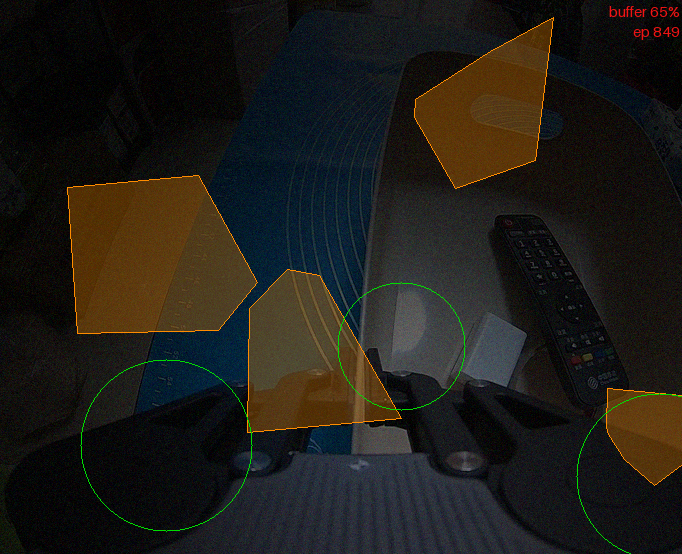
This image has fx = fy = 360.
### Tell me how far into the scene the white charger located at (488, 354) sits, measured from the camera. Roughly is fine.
roughly 21 centimeters

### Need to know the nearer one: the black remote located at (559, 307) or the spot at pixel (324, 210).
the black remote located at (559, 307)

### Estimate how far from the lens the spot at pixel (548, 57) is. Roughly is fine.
roughly 43 centimeters

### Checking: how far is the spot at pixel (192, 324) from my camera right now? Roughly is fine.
roughly 24 centimeters

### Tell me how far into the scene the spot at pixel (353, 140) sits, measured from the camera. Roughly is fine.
roughly 32 centimeters

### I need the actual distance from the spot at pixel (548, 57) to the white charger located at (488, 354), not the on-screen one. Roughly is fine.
roughly 51 centimeters

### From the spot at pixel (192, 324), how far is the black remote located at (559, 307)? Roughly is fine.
roughly 26 centimeters

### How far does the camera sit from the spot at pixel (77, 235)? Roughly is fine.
roughly 65 centimeters

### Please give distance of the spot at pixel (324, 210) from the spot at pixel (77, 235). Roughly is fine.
roughly 69 centimeters

